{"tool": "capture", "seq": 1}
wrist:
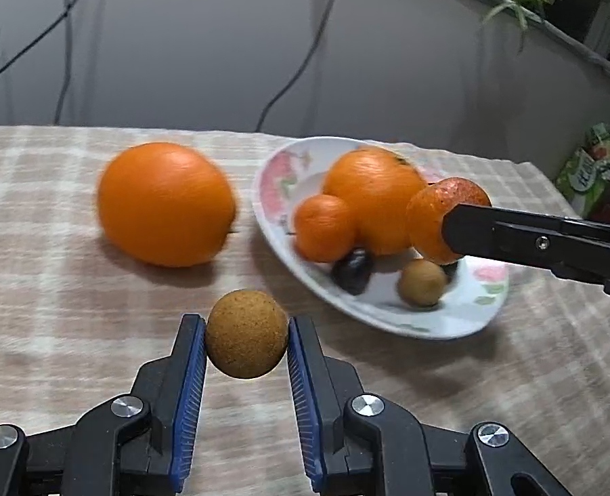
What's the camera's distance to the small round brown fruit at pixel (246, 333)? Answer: 11.0 cm
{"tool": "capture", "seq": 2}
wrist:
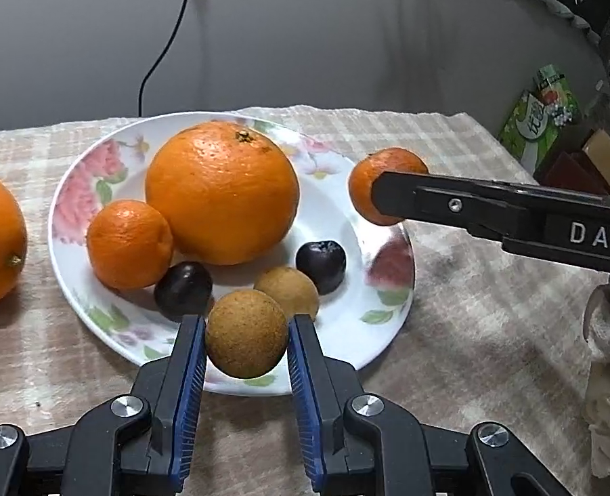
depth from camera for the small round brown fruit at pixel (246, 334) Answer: 11.0 cm
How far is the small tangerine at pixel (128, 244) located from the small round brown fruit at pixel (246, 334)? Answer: 6.7 cm
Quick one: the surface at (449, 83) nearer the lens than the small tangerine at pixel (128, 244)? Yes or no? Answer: no
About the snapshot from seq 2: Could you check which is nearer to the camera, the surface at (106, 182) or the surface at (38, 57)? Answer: the surface at (106, 182)
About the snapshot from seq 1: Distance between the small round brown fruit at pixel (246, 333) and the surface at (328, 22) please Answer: 44.5 cm
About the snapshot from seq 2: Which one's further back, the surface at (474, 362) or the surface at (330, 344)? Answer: the surface at (474, 362)
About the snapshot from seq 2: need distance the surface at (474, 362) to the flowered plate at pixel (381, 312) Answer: 7.6 cm
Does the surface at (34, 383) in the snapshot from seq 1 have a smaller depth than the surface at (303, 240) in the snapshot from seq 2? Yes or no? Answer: yes
